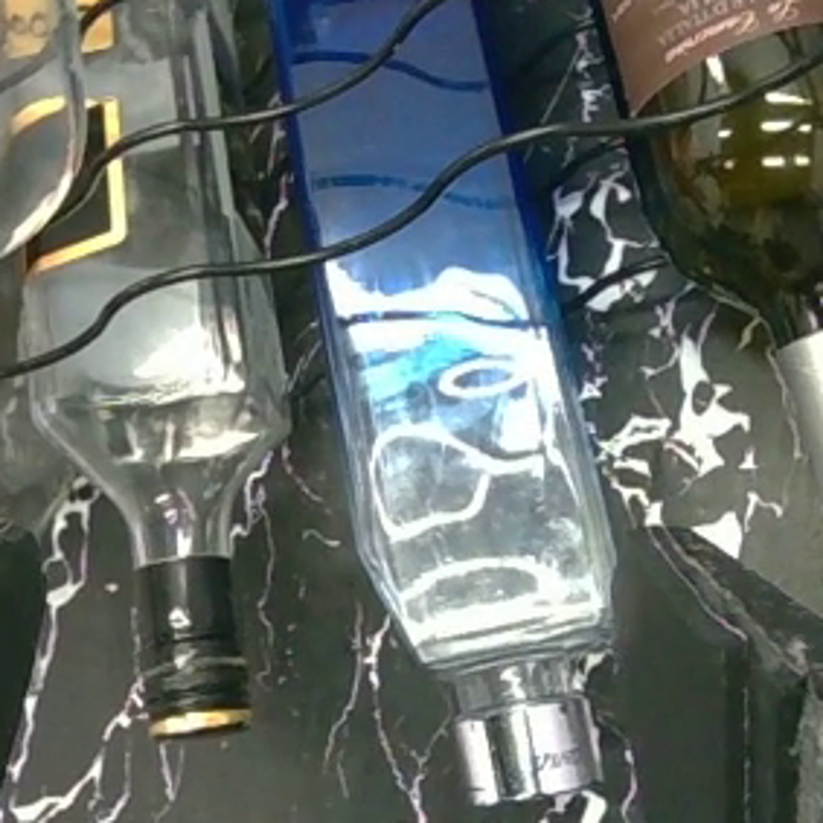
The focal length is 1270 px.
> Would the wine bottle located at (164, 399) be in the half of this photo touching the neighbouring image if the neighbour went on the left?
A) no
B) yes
B
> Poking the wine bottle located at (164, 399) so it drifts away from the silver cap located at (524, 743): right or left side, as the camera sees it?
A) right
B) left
A
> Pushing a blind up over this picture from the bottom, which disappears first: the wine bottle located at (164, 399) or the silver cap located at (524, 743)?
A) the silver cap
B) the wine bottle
A
